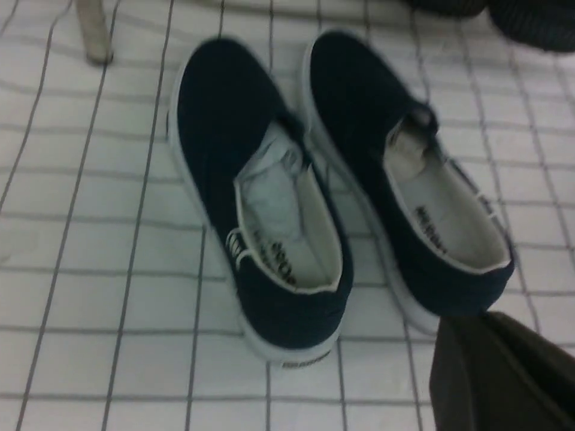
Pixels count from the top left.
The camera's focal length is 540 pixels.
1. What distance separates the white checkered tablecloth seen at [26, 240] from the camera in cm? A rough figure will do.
Approximately 36 centimeters.
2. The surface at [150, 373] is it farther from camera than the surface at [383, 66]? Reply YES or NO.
NO.
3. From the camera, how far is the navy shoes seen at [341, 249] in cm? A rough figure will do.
Approximately 32 centimeters.
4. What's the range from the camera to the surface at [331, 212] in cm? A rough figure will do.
Approximately 34 centimeters.
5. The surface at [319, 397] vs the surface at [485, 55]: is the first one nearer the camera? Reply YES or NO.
YES.
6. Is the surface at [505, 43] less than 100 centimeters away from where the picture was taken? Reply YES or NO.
YES.
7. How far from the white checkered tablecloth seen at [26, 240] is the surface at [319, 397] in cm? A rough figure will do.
Approximately 22 centimeters.
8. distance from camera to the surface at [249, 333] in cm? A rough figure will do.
Approximately 34 centimeters.
